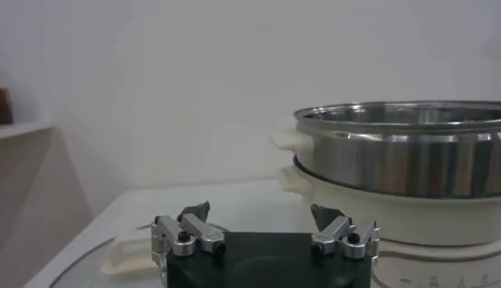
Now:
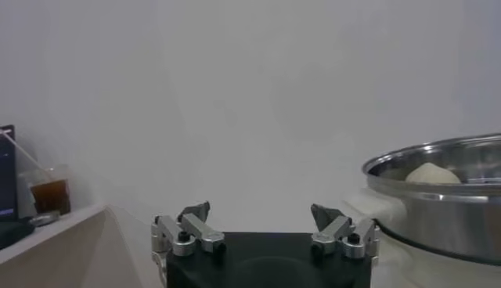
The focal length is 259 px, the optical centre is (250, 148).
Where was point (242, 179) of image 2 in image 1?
[194, 117]
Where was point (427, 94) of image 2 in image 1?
[379, 62]
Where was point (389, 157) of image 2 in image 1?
[323, 110]
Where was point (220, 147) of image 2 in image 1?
[176, 82]
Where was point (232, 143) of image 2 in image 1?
[188, 80]
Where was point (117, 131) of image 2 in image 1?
[68, 49]
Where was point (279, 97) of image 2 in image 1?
[240, 41]
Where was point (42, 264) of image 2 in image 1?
out of view
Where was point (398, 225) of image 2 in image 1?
[306, 158]
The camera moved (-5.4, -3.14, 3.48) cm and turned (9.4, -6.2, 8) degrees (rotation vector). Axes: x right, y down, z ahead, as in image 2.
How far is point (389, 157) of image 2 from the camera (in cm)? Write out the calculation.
In image 1: (323, 110)
Lens distortion: small
With the camera's turn undone = (323, 110) rotated by (-9.4, 6.2, -8) degrees = (350, 140)
Parallax in x = 350 - 389 = -39 px
Pixels from centre = 350 - 250 = 100 px
Depth = (focal length · move right - pixels from centre · move ahead) / parallax = (259 · (-5.4) - 100 · 3.48) / (-39) = (-1398.6 - 348) / (-39) = -1746.6 / (-39) = 44.8 cm
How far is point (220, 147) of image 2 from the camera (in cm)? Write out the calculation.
In image 1: (176, 82)
Lens distortion: small
With the camera's turn undone = (176, 82) rotated by (-9.4, 6.2, -8) degrees = (202, 135)
Parallax in x = 202 - 220 = -18 px
Pixels from centre = 202 - 250 = -48 px
Depth = (focal length · move right - pixels from centre · move ahead) / parallax = (259 · (-5.4) - (-48) · 3.48) / (-18) = (-1398.6 - (-167.04)) / (-18) = -1231.56 / (-18) = 68.4 cm
